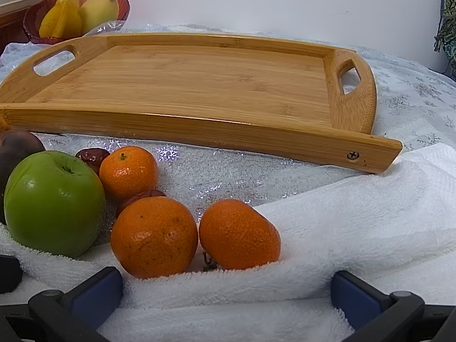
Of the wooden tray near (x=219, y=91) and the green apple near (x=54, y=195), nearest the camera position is the green apple.
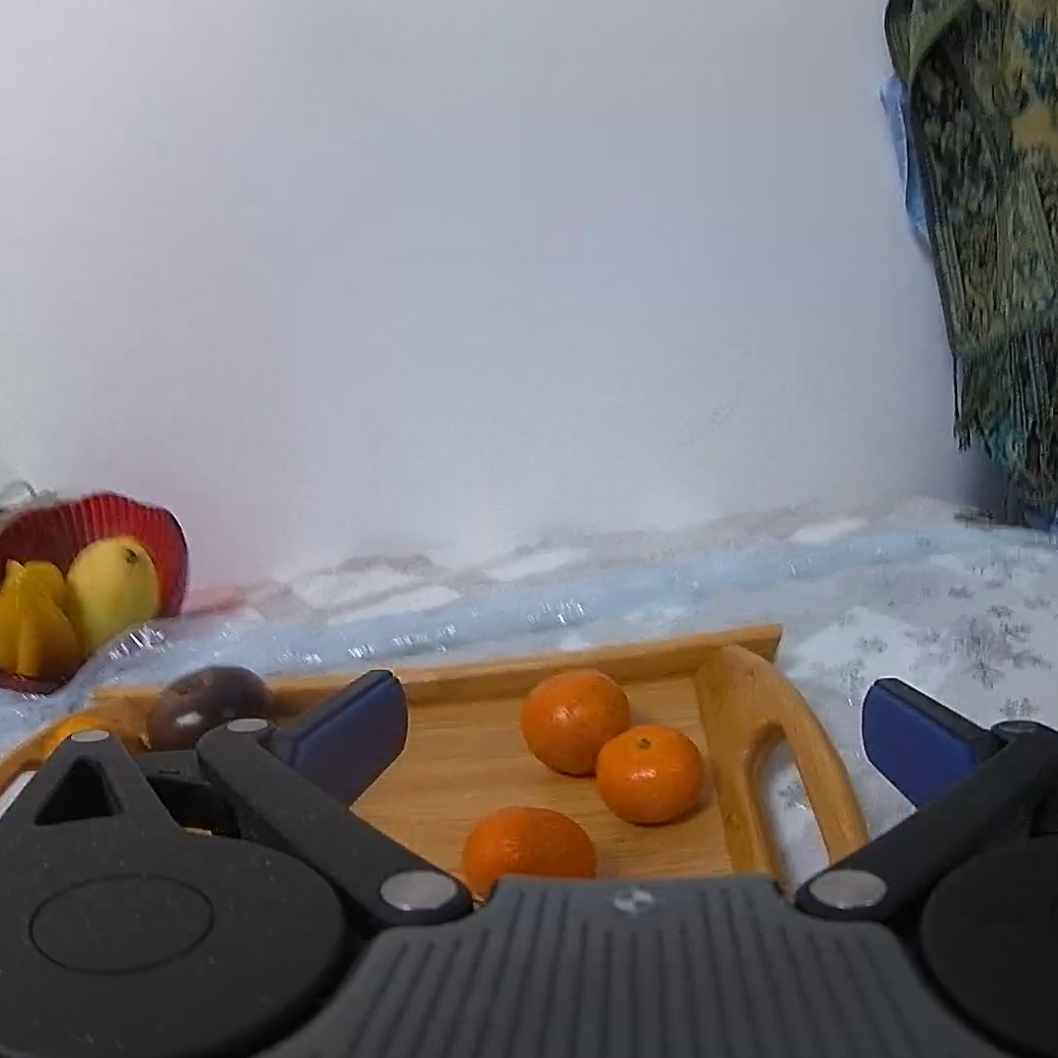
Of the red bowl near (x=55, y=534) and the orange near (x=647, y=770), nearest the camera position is the orange.
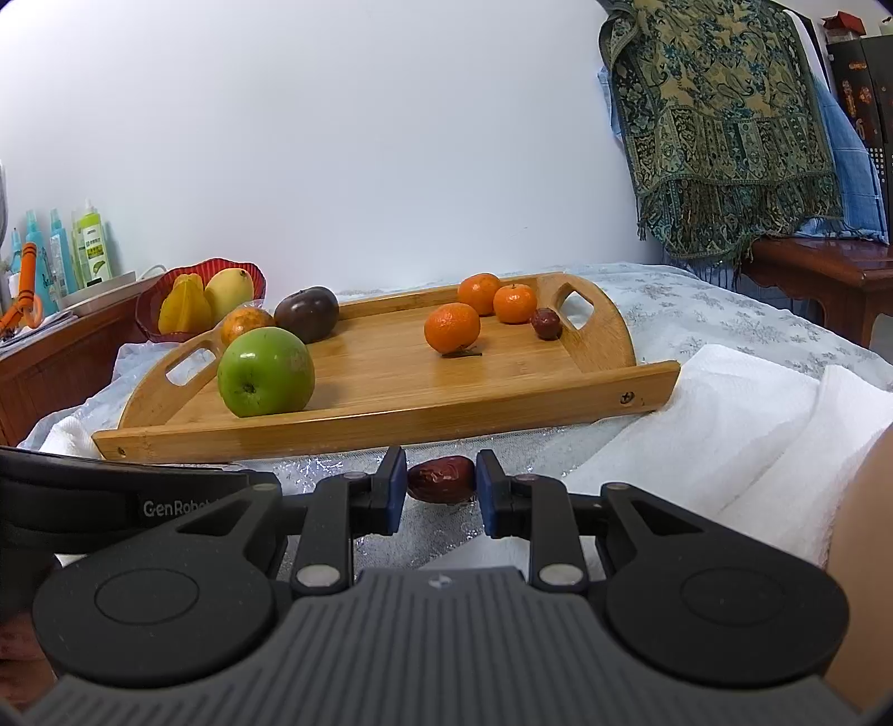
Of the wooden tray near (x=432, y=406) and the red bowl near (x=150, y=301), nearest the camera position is the wooden tray.
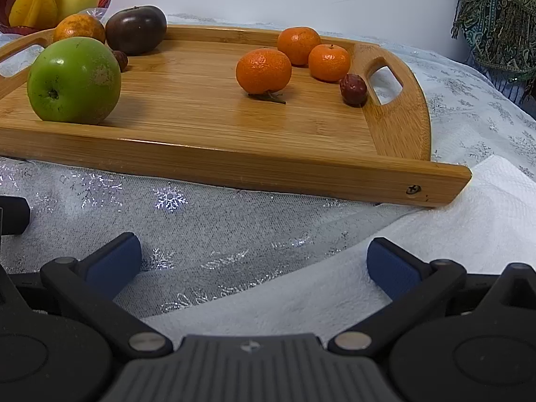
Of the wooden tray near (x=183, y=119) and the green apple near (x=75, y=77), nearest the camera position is the green apple.
